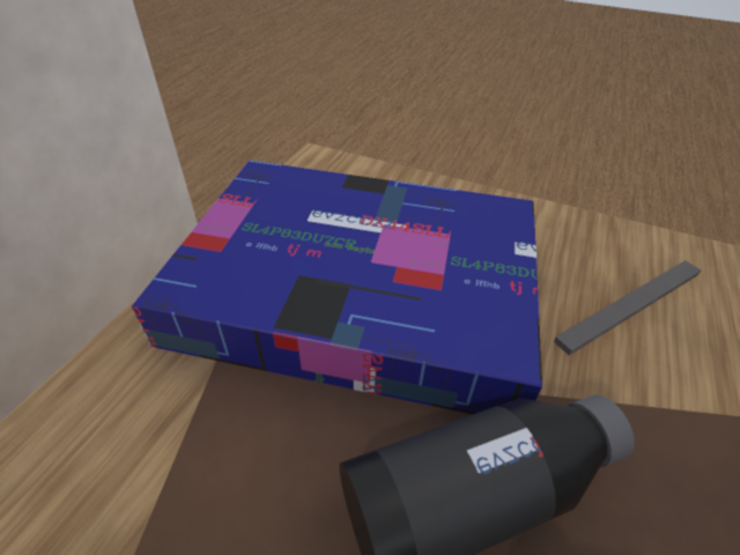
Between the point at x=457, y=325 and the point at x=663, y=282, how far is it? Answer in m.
0.177 metres.

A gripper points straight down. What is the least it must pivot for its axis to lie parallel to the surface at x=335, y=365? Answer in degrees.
0°.

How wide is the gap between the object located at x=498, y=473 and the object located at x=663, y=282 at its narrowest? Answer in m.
0.052 metres.

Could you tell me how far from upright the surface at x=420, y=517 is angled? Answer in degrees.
61°.

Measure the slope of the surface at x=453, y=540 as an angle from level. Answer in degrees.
58°.

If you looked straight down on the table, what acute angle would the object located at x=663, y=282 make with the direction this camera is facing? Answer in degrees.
57°.

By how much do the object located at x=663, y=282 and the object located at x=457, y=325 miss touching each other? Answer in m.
0.020 metres.

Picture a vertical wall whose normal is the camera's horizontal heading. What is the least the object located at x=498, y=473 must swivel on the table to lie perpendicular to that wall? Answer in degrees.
68°.

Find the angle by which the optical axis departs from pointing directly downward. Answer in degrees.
46°.

